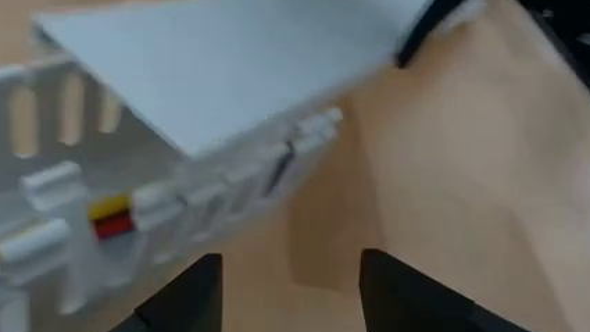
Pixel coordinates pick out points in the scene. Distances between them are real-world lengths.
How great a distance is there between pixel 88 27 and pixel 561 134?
32.7 centimetres

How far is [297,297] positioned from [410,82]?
0.183 meters

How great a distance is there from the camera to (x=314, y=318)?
0.147 m

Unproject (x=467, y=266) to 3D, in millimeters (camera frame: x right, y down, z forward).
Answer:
(73, 43, 198)

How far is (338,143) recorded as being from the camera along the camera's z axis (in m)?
0.217

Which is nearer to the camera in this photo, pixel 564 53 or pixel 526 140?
pixel 526 140

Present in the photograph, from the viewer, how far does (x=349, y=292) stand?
161 millimetres

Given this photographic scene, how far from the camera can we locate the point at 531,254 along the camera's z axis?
0.223 metres

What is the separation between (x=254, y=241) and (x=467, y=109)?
196 millimetres

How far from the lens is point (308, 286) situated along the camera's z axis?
15.5 cm

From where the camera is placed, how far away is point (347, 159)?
0.212 meters

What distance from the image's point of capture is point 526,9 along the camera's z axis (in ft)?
1.726

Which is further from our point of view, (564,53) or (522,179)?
(564,53)

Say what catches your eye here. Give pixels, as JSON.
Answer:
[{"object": "cables", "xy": [111, 214]}]

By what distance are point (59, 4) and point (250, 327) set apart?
16.8 cm

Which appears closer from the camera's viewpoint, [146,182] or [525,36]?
[146,182]

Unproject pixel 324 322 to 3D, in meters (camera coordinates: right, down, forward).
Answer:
(0.009, 0.052, 0.148)

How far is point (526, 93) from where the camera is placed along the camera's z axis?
1.173 ft
